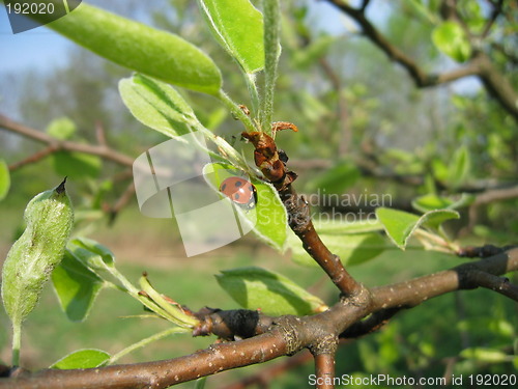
(1) Depth to the ladybird near x=239, y=191, please. Answer in centimetres. A rough figure will do. Reply in plain English.
Solution: In camera coordinates, the ladybird near x=239, y=191 has a depth of 13cm.
(2) Before I go further, how long is the knot on branch near x=269, y=159? Answer in centimetres. A rough figure will do. Reply in plain English.
Solution: The span of the knot on branch near x=269, y=159 along its longest direction is 1cm.
(3) What would you say the width of the green leaf near x=267, y=292 is? Answer in centimetres. A rough figure will do. Reply in plain English.
Solution: The width across the green leaf near x=267, y=292 works out to 1cm.
(4) How far does the leaf stem near x=144, y=342 sit from the ladybird near x=239, y=191? Answer in centimetres. A rough figure will do. Reply in plain English.
Solution: The actual distance between the ladybird near x=239, y=191 and the leaf stem near x=144, y=342 is close to 3cm.
(5) Which is closer to the camera if you compare the knot on branch near x=269, y=159 and the green leaf near x=267, y=292? Reply in plain English.
Solution: In this photo, of the knot on branch near x=269, y=159 and the green leaf near x=267, y=292, the one closer to the camera is the knot on branch.
(6) Estimate the distance between the camera and the leaf stem near x=144, y=342. Answer in centimetres. A rough figure will do. Reply in plain English.
Solution: Seen from the camera, the leaf stem near x=144, y=342 lies at a depth of 13cm.
